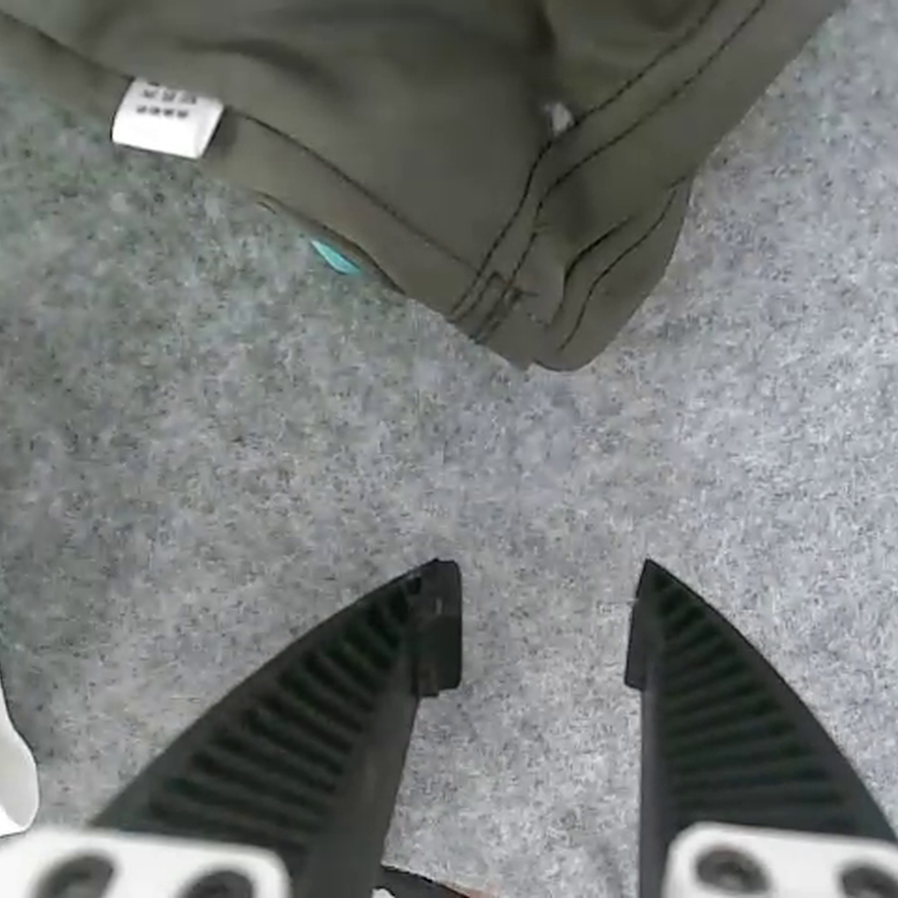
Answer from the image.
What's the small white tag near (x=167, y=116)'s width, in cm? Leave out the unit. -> 1.1
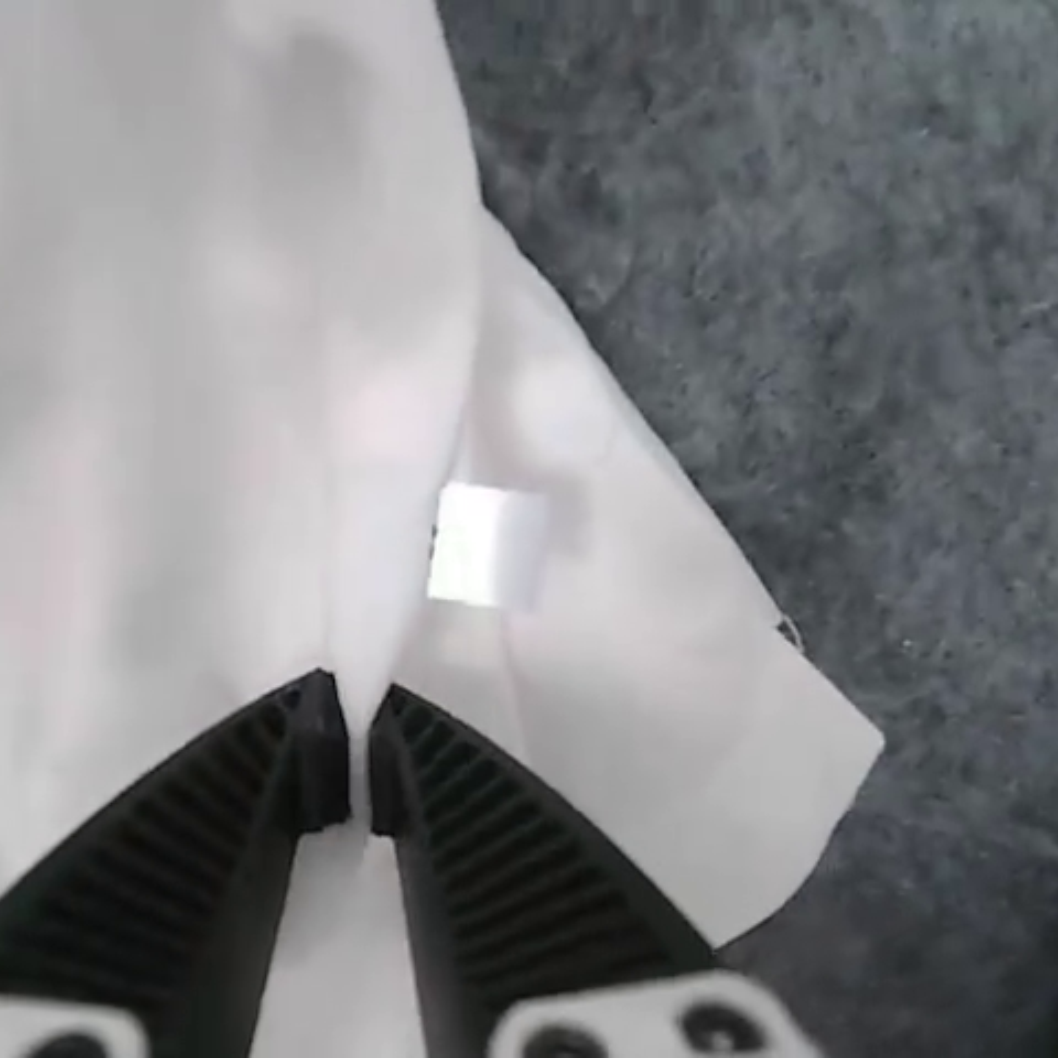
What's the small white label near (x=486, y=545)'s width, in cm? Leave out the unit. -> 1.6
